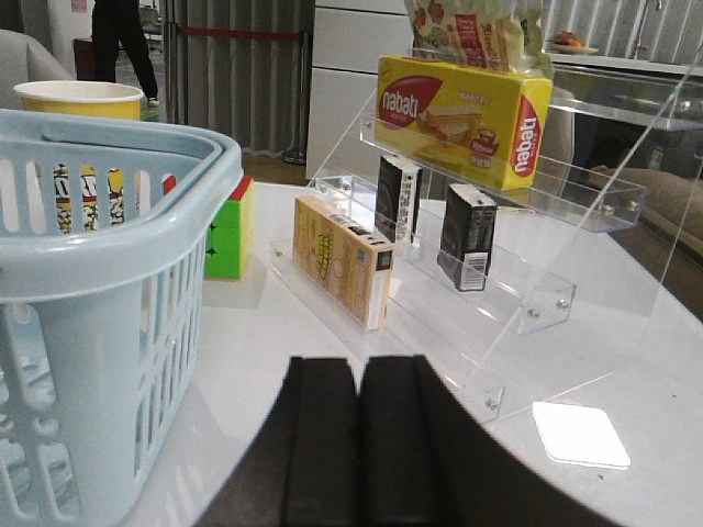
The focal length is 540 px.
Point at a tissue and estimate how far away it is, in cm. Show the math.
Position in the image: (466, 237)
Endpoints: (460, 291), (472, 185)
Apparent size = √((472 - 460)² + (291 - 185)²) = 107 px
Physical size ≈ 8.6 cm
Depth = focal length · physical size / apparent size = 540 · 8.6 / 107 = 43.4 cm
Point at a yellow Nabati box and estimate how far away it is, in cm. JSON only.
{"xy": [461, 115], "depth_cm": 47.9}
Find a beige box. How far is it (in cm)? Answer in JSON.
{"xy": [342, 258], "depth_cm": 51.3}
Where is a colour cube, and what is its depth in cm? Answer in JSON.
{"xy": [229, 231], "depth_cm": 56.0}
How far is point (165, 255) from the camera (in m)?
0.219
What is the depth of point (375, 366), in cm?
10.8
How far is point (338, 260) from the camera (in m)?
0.520
